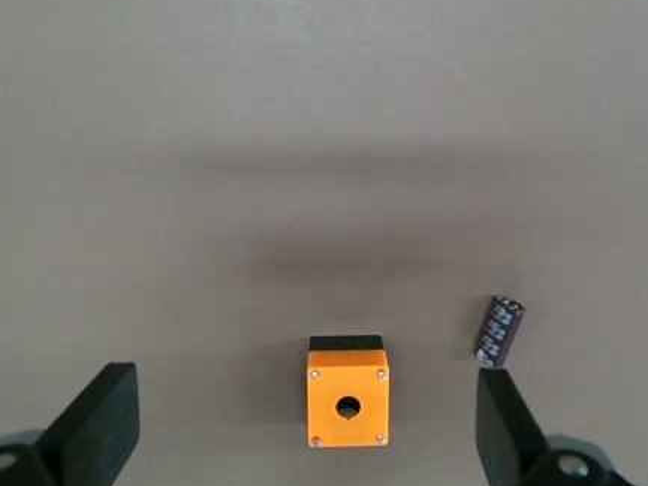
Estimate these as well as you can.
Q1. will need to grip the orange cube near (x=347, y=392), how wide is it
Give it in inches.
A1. I'd put it at 2.9 in.

